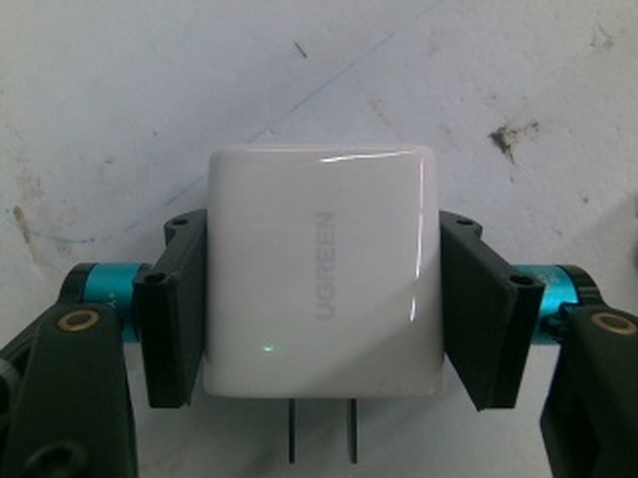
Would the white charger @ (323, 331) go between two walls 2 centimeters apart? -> no
